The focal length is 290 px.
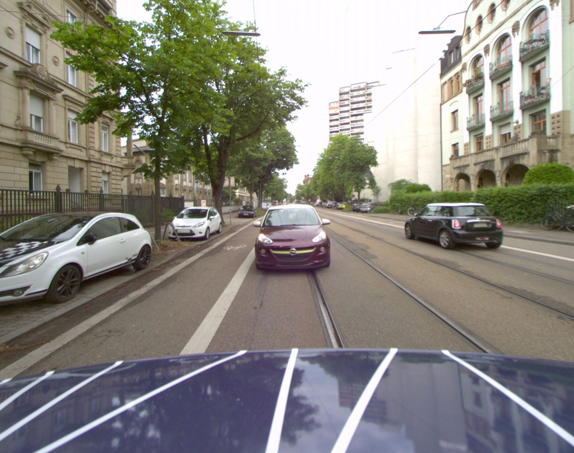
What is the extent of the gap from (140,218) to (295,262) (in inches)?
556

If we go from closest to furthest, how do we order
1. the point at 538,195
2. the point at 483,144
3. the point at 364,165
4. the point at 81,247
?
1. the point at 81,247
2. the point at 538,195
3. the point at 483,144
4. the point at 364,165

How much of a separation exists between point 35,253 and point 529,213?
1800cm

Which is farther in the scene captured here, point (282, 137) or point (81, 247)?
point (282, 137)

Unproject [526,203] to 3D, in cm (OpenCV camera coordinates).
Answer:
(1155, -113, 1367)

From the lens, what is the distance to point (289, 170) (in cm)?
4513

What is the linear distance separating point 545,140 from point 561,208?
7615 mm

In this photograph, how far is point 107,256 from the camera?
20.2ft

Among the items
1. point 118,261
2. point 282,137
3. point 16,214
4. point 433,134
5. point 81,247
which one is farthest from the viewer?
point 282,137

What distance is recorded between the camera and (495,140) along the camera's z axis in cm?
2303

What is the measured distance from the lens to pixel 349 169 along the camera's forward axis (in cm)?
4645

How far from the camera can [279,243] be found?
6.35 meters

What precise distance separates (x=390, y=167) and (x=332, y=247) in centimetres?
4663

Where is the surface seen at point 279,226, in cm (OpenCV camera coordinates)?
(-17, -1, 826)

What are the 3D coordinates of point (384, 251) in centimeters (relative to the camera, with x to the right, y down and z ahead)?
(307, 76, 913)

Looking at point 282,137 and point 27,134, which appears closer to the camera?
point 27,134

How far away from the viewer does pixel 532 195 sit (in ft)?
43.7

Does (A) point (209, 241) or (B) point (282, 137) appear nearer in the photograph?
(A) point (209, 241)

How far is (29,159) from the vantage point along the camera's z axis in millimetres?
16594

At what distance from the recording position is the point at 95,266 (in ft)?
18.9

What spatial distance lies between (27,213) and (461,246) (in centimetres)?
2083

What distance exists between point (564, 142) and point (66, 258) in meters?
24.6

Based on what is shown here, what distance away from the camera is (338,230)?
15.7 m
